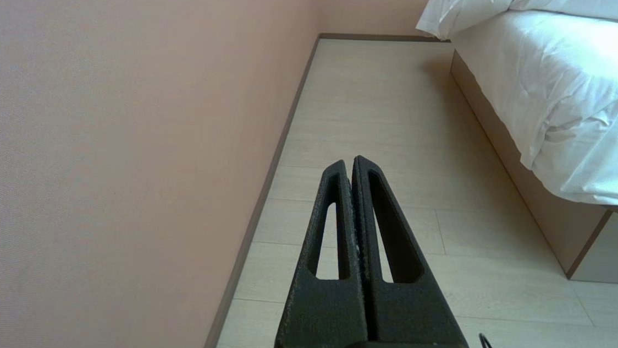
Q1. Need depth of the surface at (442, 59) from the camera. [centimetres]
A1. 226.4 cm

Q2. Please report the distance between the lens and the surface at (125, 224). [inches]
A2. 17.9 in

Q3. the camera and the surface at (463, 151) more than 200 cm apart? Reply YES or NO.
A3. NO

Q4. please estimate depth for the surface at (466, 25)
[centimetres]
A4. 111.8 cm

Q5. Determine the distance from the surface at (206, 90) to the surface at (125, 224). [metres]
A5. 0.327 m

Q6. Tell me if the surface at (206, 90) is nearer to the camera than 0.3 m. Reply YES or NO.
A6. NO

